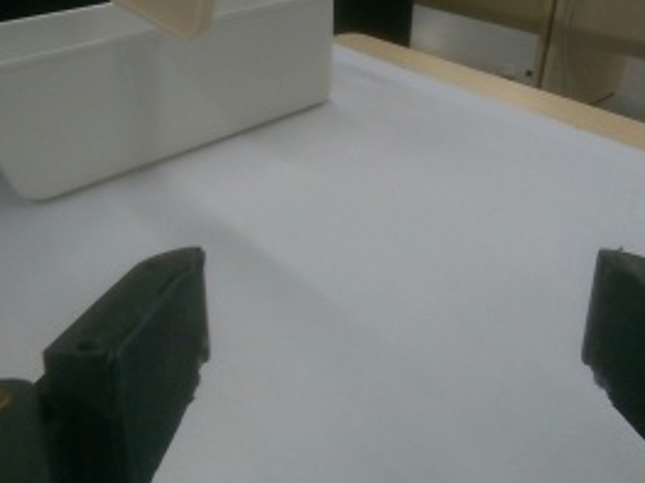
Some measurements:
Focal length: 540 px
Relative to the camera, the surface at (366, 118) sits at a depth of 17.4 in.
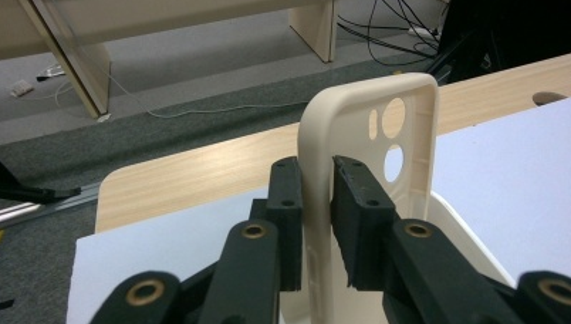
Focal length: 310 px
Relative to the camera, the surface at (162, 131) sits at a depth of 51.3 in.
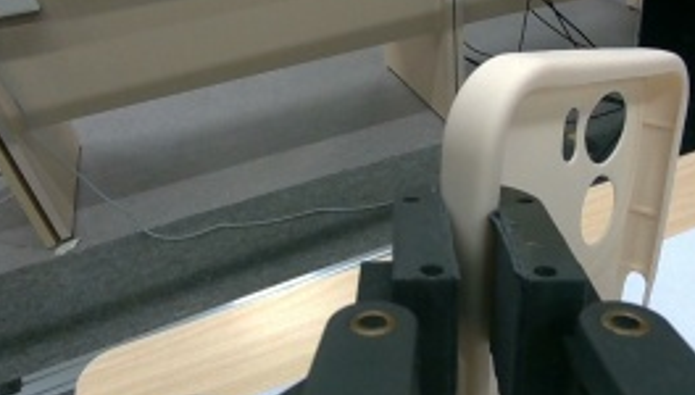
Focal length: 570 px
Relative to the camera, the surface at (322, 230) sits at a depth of 56.4 in.
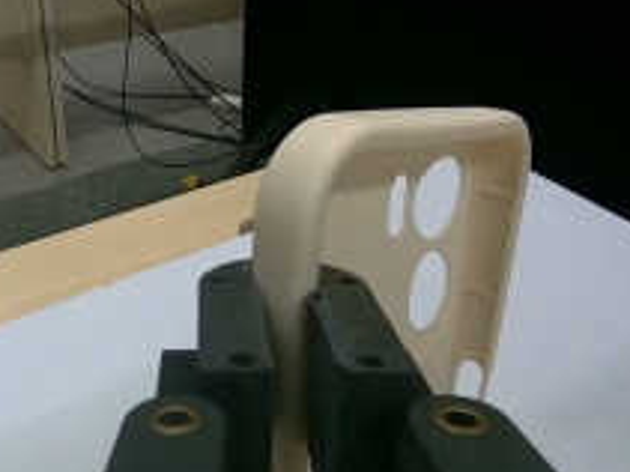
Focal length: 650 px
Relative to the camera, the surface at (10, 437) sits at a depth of 12.2 in.
